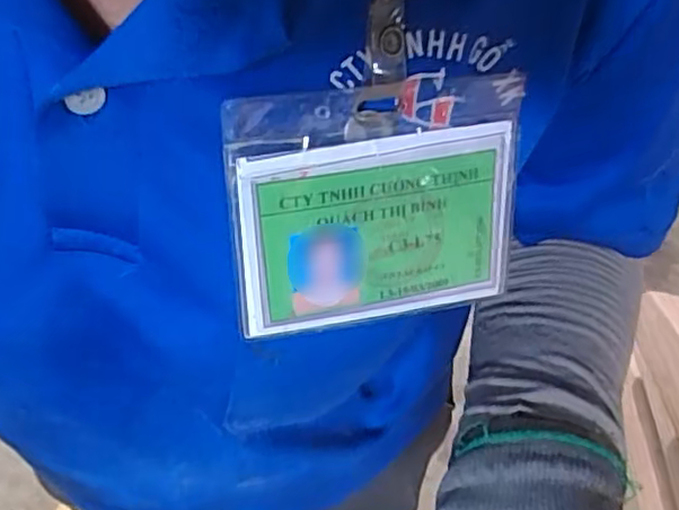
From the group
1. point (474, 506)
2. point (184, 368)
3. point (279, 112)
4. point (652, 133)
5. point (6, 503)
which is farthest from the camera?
point (6, 503)

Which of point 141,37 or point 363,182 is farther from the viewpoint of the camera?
point 363,182

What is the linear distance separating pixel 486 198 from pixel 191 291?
0.108 metres

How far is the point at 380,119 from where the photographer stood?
0.227m

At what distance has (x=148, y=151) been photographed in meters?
0.215

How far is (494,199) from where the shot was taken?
0.821 feet

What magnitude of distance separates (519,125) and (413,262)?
0.196ft

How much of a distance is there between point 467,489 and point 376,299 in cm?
7.3

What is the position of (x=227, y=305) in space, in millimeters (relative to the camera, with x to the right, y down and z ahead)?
(-38, 17, 237)

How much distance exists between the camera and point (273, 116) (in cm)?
21.3

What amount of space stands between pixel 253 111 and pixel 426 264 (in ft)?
0.275

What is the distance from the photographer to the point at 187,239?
8.98 inches

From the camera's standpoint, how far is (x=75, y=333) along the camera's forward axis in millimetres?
250

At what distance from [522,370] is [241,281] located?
127mm

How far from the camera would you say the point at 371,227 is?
23.7 centimetres

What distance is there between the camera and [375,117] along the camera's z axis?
22.7cm

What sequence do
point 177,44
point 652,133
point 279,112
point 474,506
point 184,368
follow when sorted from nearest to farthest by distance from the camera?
point 177,44, point 279,112, point 474,506, point 184,368, point 652,133

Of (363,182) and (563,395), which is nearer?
(363,182)

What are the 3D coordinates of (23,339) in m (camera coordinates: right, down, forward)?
(-0.112, 0.030, 0.249)

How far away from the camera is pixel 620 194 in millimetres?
312

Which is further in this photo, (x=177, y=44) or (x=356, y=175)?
(x=356, y=175)

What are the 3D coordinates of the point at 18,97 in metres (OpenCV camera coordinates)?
(-0.096, -0.047, 0.209)

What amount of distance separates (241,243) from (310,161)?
3.5 cm
